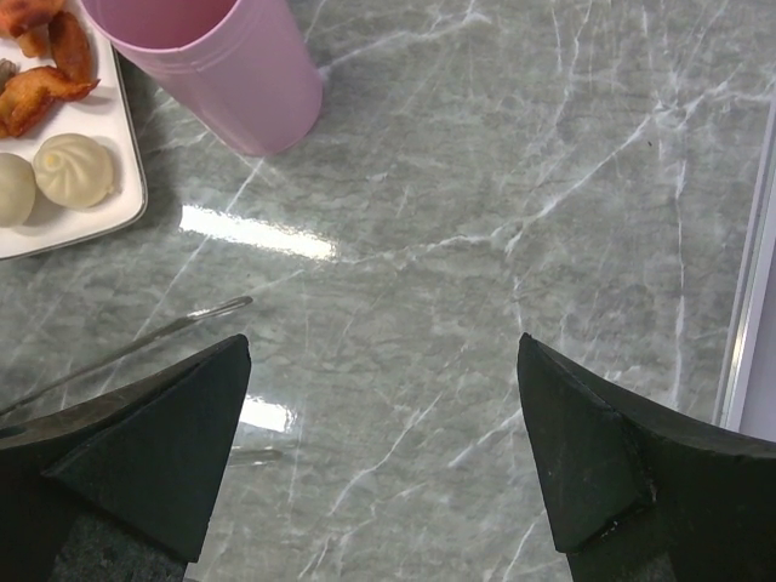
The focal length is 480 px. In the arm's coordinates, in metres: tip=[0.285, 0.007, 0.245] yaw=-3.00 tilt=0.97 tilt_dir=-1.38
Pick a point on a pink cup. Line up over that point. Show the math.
Pink cup: at (230, 60)
Going straight down, the gripper lands at: (415, 338)
Error right in the picture ~ -0.100 m
Error up in the picture ~ 0.161 m
Picture right, in the arm's axes = (cos(yaw), sin(yaw)) = (cos(-3.00), sin(-3.00)) = (-0.990, -0.141)
Picture up, in the arm's axes = (-sin(yaw), cos(yaw)) = (0.141, -0.990)
Move = error right * picture right + error up * picture up = -0.100 * (-0.990, -0.141) + 0.161 * (0.141, -0.990) = (0.122, -0.145) m
Target = tip + move = (0.285, 0.007) + (0.122, -0.145) = (0.407, -0.138) m
Length of the move = sqrt(0.122**2 + (-0.145)**2) = 0.189 m
Lined up to begin with (within 0.02 m)? 0.189 >= 0.02, so no
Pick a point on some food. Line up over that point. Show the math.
Food: at (70, 164)
Going straight down, the gripper lands at: (415, 338)
Error right in the picture ~ -0.268 m
Error up in the picture ~ 0.134 m
Picture right, in the arm's axes = (cos(yaw), sin(yaw)) = (cos(-3.00), sin(-3.00)) = (-0.990, -0.141)
Picture up, in the arm's axes = (-sin(yaw), cos(yaw)) = (0.141, -0.990)
Move = error right * picture right + error up * picture up = -0.268 * (-0.990, -0.141) + 0.134 * (0.141, -0.990) = (0.284, -0.095) m
Target = tip + move = (0.285, 0.007) + (0.284, -0.095) = (0.569, -0.088) m
Length of the move = sqrt(0.284**2 + (-0.095)**2) = 0.299 m
Lined up to begin with (within 0.02 m)? 0.299 >= 0.02, so no
